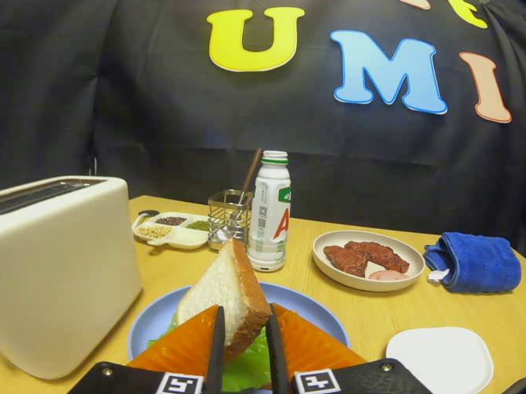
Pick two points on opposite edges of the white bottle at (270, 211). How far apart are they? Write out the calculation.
Real size ≈ 5.7 cm
Opposite edges: (251, 209), (289, 213)
Size in pixels = √((289 - 251)² + (213 - 209)²) = 38 px
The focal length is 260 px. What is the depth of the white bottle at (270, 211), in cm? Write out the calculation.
Depth = focal length · real size / size in pixels = 260 · 5.7 / 38 = 39.0 cm
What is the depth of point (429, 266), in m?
0.38
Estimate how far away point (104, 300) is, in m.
0.21
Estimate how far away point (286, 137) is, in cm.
68.7
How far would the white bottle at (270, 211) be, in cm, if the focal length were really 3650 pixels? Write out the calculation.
Depth = focal length · real size / size in pixels = 3650 · 5.7 / 38 = 547.5 cm
